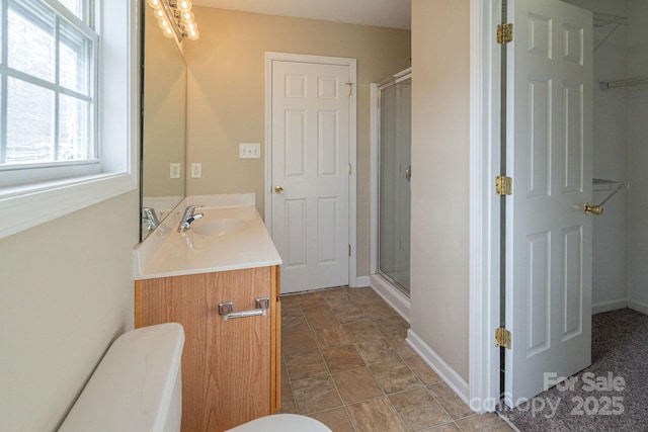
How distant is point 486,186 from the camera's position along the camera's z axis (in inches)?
56.8

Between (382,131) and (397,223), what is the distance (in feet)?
2.82

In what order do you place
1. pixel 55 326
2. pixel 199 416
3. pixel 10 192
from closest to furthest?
pixel 10 192
pixel 55 326
pixel 199 416

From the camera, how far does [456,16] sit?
1576 millimetres

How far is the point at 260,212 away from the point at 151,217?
1481 millimetres

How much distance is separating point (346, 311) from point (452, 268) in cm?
114

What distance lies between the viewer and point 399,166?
274cm

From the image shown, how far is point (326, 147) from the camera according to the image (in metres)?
2.91

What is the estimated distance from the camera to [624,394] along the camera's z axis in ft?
5.27

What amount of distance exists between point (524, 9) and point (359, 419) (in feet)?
6.42

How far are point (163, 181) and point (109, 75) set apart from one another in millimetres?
745

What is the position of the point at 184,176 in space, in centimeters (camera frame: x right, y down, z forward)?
(-108, -31, 253)

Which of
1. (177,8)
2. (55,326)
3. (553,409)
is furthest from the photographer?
(177,8)

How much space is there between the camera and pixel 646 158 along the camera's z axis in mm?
2346

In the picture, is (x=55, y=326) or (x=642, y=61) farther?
(x=642, y=61)

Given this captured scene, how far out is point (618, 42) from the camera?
7.85 feet

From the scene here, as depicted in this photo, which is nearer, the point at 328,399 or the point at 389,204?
the point at 328,399

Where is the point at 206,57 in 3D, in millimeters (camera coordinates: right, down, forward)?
(-933, -1257, 2570)

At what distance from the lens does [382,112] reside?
295 cm

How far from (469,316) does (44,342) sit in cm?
154

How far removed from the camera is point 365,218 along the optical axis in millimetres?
3061

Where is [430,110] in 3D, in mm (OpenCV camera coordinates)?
(592, -583, 1801)

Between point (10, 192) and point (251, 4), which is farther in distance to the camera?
point (251, 4)
